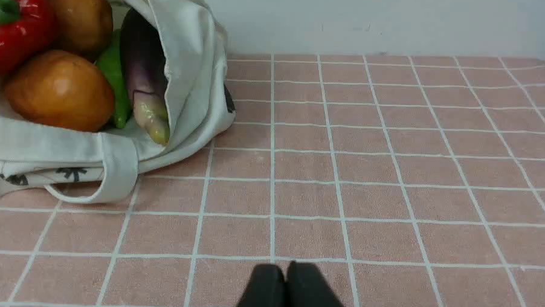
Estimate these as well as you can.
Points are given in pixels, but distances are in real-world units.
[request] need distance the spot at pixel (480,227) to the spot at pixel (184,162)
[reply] 9 in
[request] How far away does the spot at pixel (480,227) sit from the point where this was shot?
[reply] 15 in
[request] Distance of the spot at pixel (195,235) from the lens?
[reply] 14 in
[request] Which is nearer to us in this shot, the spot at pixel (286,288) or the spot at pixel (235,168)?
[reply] The spot at pixel (286,288)
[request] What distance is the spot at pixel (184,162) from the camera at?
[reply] 16 in
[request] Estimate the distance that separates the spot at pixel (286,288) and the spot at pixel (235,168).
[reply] 12 in
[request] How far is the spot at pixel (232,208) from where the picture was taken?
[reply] 15 in
